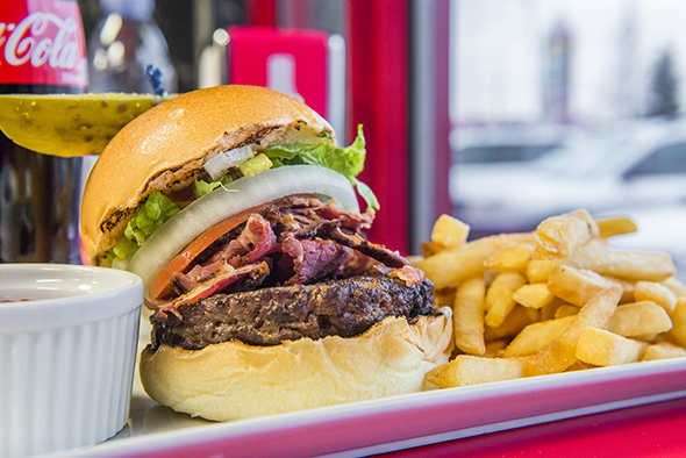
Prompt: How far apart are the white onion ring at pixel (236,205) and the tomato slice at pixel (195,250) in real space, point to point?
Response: 22 mm

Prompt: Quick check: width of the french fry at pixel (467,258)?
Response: 14 mm

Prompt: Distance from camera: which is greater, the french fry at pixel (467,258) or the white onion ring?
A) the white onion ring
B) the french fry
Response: B

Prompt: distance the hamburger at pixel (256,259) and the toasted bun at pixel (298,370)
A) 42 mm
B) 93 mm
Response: A

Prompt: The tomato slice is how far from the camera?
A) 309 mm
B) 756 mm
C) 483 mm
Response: A

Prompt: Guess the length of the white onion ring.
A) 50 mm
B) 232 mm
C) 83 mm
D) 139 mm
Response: C

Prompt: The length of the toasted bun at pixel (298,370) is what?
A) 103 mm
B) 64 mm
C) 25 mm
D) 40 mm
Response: A

